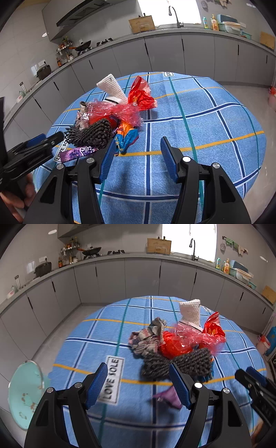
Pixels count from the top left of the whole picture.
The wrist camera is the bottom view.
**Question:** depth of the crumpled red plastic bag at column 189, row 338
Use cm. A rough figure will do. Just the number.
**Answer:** 18

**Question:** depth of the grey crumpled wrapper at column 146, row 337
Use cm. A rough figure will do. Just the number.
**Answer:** 20

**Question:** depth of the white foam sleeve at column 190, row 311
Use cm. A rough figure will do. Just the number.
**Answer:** 20

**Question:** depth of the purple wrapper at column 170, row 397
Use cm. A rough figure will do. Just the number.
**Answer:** 11

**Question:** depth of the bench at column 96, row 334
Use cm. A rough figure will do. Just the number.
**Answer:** 25

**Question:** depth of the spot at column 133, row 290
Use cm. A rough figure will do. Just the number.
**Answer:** 129

